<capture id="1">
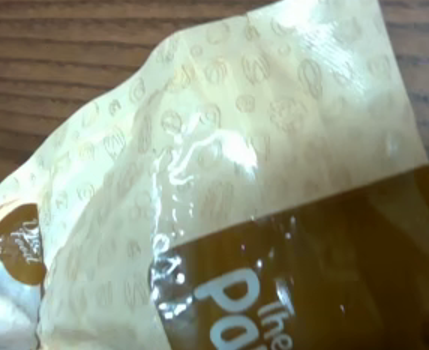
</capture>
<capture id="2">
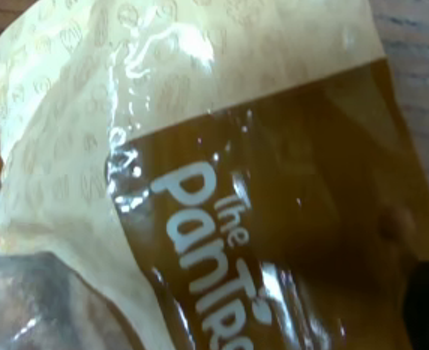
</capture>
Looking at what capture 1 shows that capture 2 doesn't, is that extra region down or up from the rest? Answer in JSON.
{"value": "up"}
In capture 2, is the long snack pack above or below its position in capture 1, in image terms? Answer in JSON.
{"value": "above"}
